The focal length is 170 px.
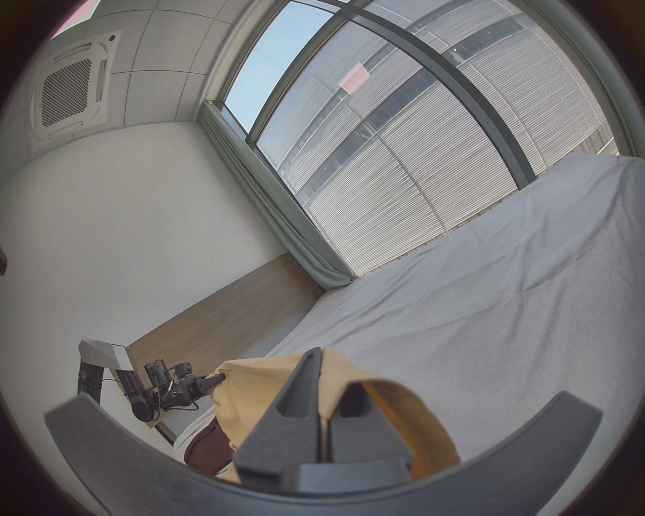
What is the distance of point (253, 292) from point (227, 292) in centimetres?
17.6

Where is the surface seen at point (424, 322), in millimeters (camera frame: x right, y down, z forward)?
(278, 171, 415)

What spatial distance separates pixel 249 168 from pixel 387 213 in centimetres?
115.4

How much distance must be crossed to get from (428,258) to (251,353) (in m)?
1.107

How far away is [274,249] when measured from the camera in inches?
56.06

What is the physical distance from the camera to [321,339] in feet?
2.379

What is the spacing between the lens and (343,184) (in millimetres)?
1166

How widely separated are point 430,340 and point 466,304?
0.131m

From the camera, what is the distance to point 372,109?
86.3cm

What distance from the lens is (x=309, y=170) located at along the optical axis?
126.7 cm

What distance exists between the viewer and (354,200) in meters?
1.161

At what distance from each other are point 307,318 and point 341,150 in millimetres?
1160

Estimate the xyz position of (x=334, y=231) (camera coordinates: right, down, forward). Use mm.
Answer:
(96, -210, 1345)

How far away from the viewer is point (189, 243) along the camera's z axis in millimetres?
1003

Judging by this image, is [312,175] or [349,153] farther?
[312,175]

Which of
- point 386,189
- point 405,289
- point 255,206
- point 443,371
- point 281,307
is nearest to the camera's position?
point 443,371

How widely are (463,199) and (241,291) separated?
1.467 meters

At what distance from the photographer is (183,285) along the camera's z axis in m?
0.883

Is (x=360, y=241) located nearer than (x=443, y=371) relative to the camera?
No

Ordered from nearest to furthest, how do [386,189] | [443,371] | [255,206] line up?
[443,371]
[386,189]
[255,206]

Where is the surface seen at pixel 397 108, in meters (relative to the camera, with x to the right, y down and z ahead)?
(0.450, -0.899, 0.783)

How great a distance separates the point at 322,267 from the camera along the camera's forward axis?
52.17 inches

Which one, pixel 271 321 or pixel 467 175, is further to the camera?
pixel 271 321
